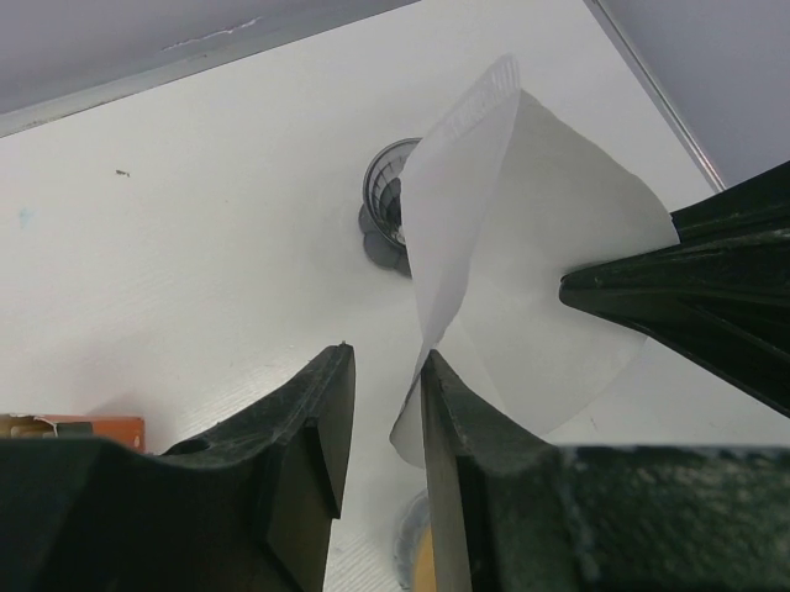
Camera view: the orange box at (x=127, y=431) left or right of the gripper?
left
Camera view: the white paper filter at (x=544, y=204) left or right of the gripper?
right
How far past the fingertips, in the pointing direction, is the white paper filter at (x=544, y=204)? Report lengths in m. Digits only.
0.024
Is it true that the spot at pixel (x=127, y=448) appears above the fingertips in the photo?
no
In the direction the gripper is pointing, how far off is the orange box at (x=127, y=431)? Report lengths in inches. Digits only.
2.5
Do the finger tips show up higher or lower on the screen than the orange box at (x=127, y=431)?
higher
